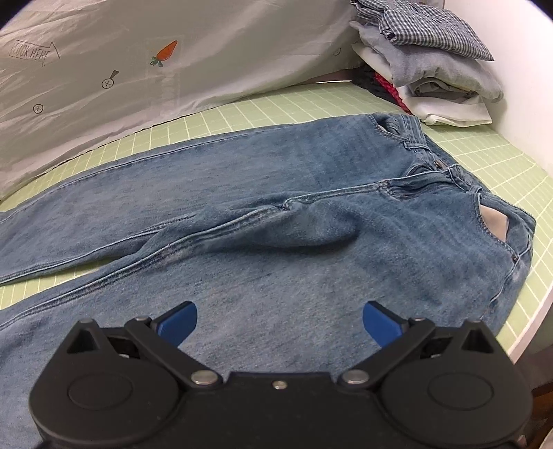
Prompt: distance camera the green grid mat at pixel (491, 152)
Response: 399 millimetres

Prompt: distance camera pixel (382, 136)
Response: 354 millimetres

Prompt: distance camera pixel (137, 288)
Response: 218 millimetres

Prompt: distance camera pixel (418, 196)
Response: 263 millimetres

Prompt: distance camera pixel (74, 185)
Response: 345 millimetres

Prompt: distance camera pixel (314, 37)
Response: 459 millimetres

